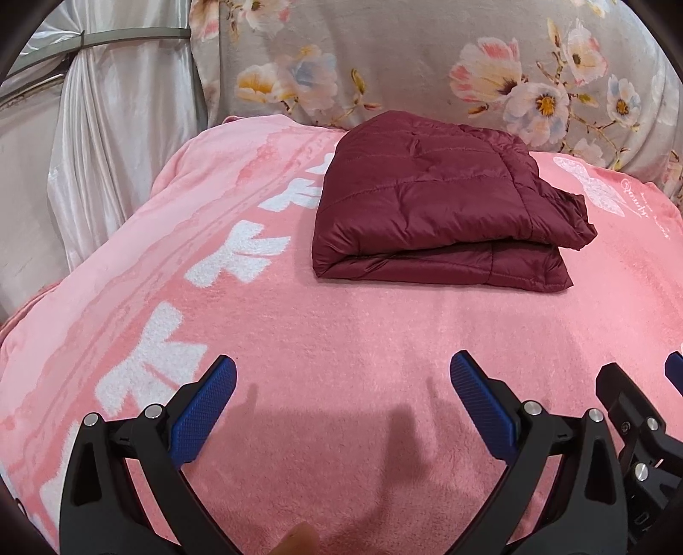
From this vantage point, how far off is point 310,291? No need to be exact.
21 centimetres

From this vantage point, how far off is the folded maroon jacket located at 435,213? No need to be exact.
18 centimetres

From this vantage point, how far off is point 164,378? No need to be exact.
15 centimetres

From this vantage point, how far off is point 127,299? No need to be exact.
22 centimetres

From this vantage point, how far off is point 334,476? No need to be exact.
10 centimetres

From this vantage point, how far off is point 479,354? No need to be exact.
15 centimetres

